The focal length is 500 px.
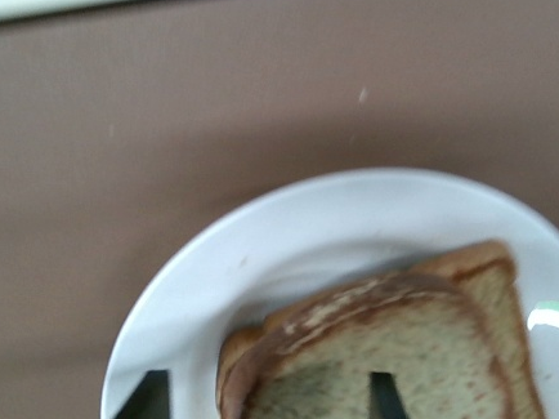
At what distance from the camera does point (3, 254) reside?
0.711 ft

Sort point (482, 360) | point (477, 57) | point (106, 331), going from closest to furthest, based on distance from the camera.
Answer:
point (482, 360)
point (477, 57)
point (106, 331)

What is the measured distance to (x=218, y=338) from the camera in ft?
0.71

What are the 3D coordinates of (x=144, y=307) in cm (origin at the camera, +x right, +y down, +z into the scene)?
(-5.1, 3.7, 19.0)

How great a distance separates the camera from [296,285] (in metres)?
0.22

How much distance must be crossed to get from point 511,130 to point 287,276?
0.12 meters

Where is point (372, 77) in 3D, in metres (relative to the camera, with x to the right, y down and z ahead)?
(0.039, -0.055, 0.206)

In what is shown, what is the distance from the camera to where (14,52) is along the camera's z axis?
7.69 inches

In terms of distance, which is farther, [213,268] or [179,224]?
[179,224]

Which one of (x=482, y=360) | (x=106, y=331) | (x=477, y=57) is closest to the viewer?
(x=482, y=360)

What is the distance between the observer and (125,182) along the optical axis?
0.21m

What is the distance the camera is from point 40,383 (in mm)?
235

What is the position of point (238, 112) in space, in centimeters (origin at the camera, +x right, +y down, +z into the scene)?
(-1.7, -4.0, 20.7)

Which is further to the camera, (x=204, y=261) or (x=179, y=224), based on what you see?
(x=179, y=224)

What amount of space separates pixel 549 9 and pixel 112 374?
0.763 ft

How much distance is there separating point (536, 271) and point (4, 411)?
250 mm

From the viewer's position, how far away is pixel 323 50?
202 mm

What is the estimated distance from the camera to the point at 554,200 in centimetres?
22.8

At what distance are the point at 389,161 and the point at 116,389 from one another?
0.484 feet

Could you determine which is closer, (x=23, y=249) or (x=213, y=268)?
(x=213, y=268)

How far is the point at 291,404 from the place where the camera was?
17.3 cm

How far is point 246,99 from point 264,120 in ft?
0.04

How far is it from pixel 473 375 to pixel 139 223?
5.82 inches
